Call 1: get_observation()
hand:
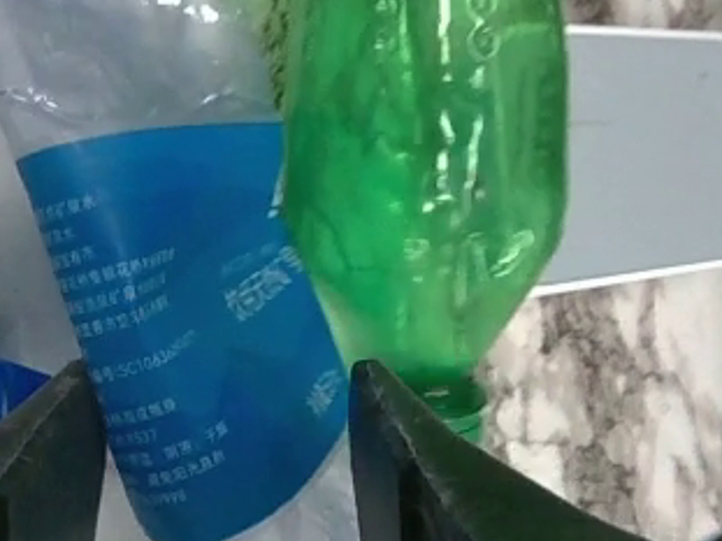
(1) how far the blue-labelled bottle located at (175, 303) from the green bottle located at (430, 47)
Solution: Looks like 7.8cm.
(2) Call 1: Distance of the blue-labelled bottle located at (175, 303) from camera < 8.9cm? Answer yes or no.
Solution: no
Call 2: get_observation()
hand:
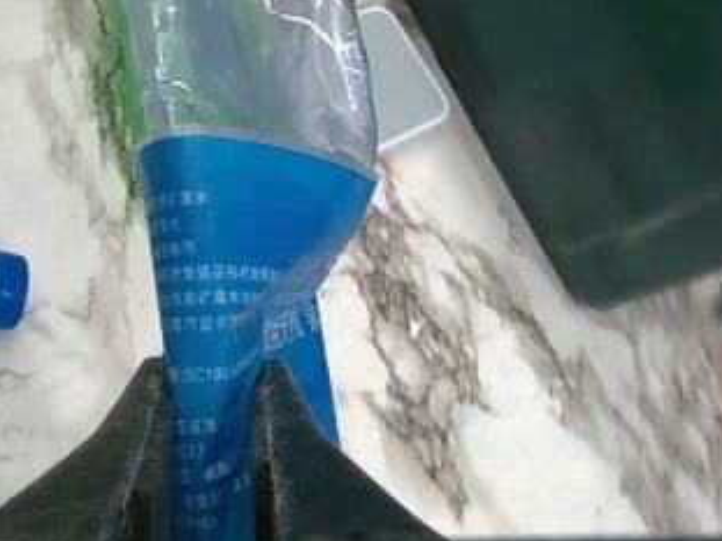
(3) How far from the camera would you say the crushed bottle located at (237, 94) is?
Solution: I'd estimate 14.5cm.
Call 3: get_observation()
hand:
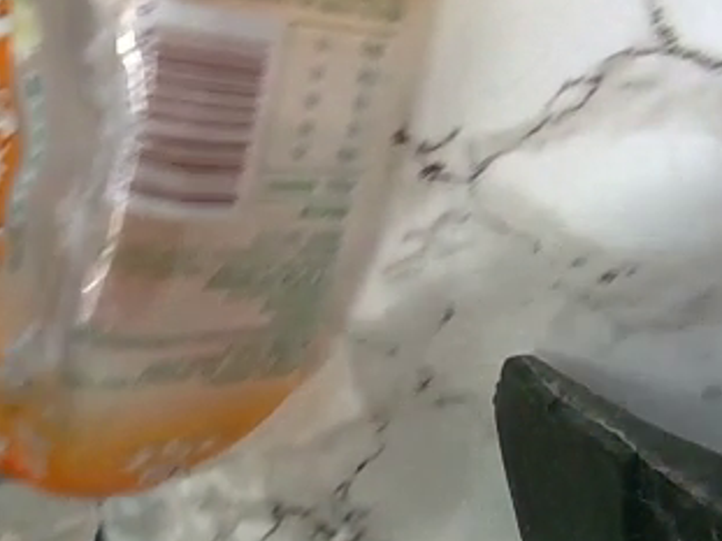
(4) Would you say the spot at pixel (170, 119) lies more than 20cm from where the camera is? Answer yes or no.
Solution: no
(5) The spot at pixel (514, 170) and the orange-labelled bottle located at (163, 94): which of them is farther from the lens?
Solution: It's the spot at pixel (514, 170).
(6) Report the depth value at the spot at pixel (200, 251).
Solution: Depth: 14.6cm.
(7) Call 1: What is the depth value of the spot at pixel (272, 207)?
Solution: Looks like 15.0cm.
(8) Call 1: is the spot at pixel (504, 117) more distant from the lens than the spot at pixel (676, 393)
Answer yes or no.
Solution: no
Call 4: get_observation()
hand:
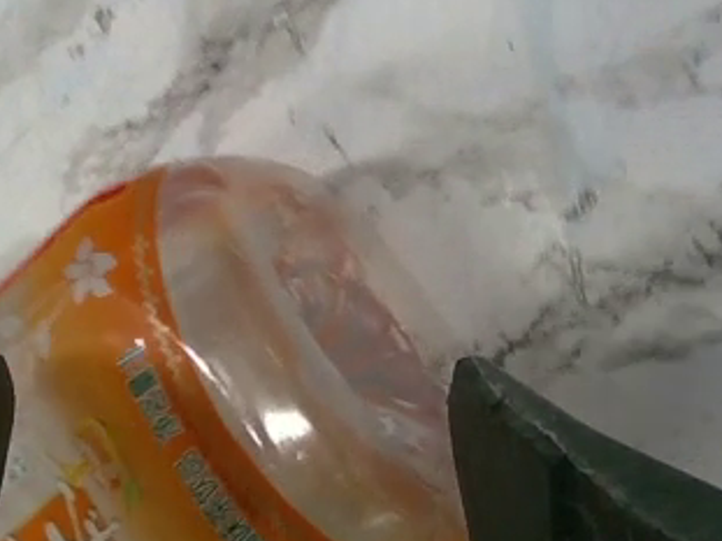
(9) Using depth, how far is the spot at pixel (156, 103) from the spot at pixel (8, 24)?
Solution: Somewhere around 6.4cm.
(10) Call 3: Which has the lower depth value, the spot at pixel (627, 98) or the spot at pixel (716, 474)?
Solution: That's the spot at pixel (716, 474).
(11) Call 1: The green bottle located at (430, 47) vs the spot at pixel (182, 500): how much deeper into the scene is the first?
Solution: 4.3cm farther.
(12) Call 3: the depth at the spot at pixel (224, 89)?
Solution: I'd estimate 13.7cm.
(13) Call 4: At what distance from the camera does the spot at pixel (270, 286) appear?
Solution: About 14.6cm from the camera.
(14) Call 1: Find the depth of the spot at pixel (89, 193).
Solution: The depth is 12.9cm.
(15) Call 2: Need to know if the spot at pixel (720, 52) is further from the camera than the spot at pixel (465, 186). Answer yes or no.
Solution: no
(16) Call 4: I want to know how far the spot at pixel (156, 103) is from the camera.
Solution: I'd say 23.1cm.
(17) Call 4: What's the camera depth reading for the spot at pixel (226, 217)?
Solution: Depth: 14.8cm.
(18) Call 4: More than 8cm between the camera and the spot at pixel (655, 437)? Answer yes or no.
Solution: yes
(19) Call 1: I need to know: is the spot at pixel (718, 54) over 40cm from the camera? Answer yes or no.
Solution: no
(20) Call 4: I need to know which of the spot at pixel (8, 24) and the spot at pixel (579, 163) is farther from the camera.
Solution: Farther: the spot at pixel (8, 24)
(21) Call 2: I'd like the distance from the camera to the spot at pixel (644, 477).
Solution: Looks like 48.5cm.
